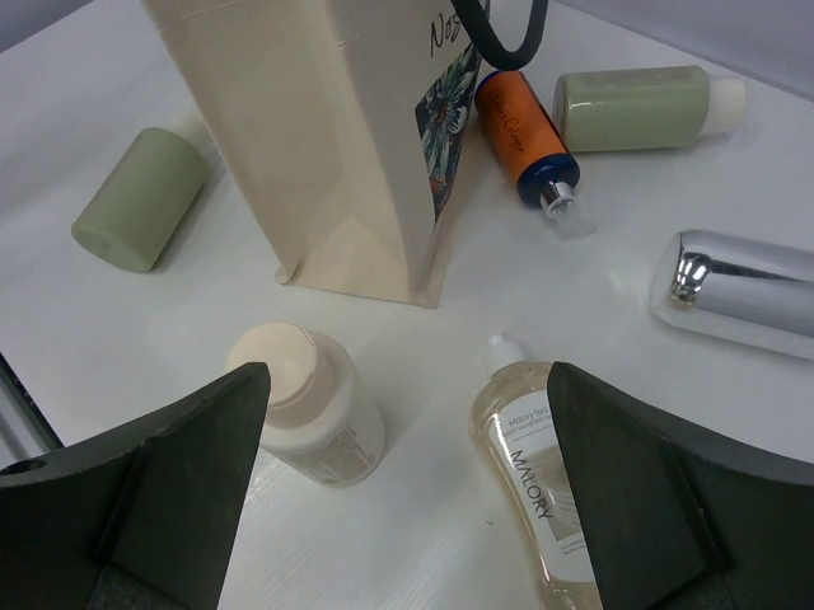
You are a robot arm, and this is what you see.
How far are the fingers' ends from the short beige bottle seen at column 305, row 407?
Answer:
Approximately 4.6 in.
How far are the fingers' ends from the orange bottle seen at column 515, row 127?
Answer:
Approximately 14.2 in.
